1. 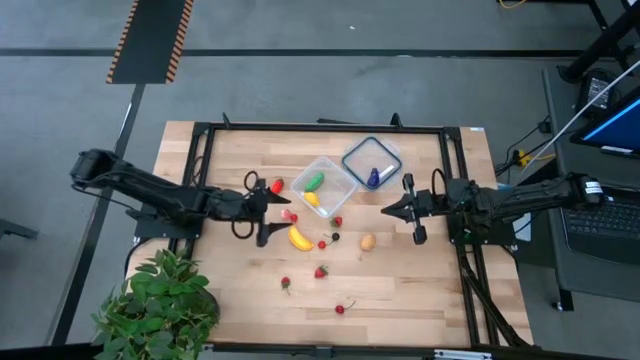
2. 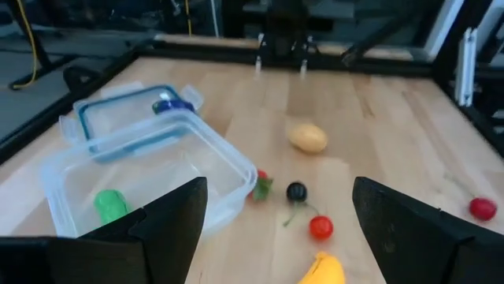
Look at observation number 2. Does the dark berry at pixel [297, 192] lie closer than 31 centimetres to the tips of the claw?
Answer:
yes
